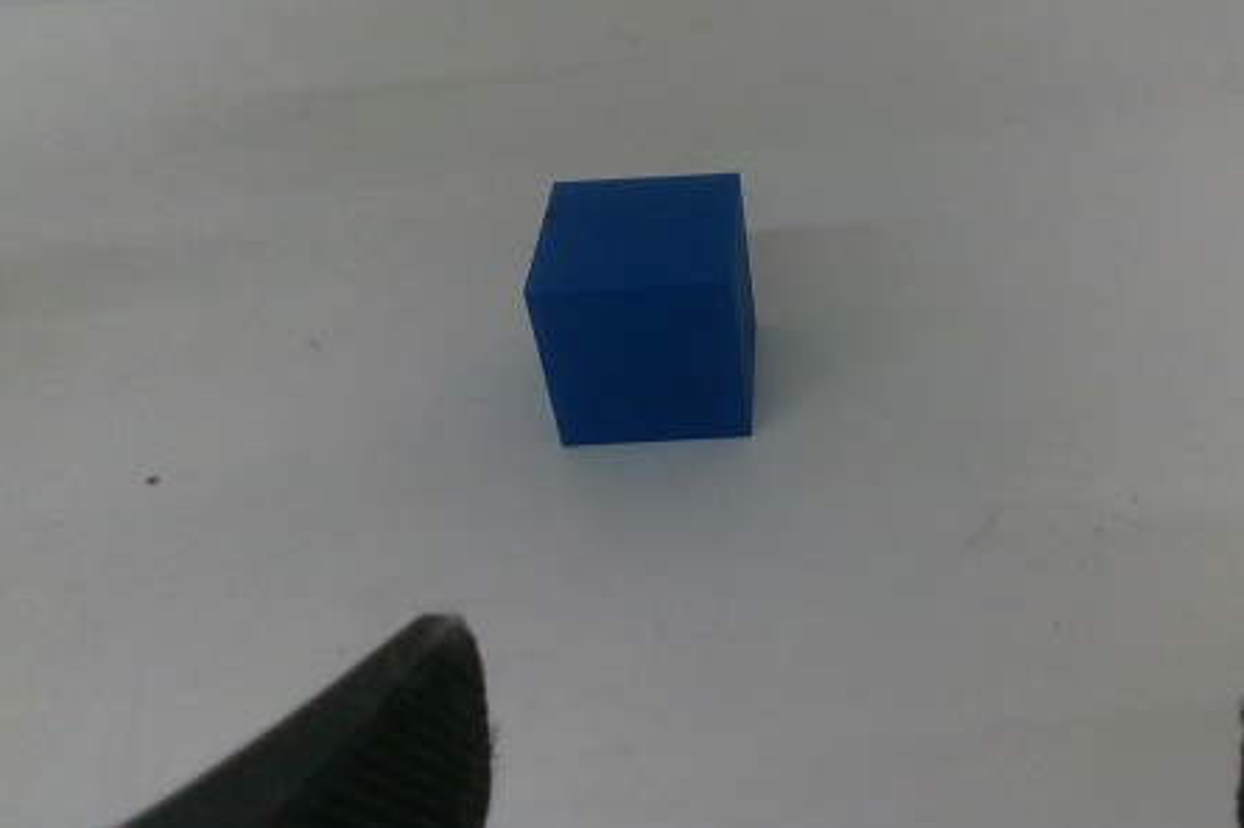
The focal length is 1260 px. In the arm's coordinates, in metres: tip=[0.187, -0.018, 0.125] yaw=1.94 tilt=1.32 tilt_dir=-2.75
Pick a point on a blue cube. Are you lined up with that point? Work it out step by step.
Blue cube: pixel (641, 306)
Spot straight below the gripper: below the image
Gap right in the image ≈ -0.049 m
Gap up in the image ≈ 0.179 m
Image right, in the arm's axes = (cos(yaw), sin(yaw)) = (cos(1.94), sin(1.94)) = (-0.361, 0.933)
Image up, in the arm's axes = (-sin(yaw), cos(yaw)) = (-0.933, -0.361)
Move = gap right × image right + gap up × image up = -0.049 × (-0.361, 0.933) + 0.179 × (-0.933, -0.361) = (-0.149, -0.110) m
New position = tip + move = (0.187, -0.018) + (-0.149, -0.110) = (0.038, -0.128) m
Distance to move = √((-0.149)² + (-0.110)²) = 0.185 m
Lined up (within 0.02 m)? 0.185 ≥ 0.02, so no
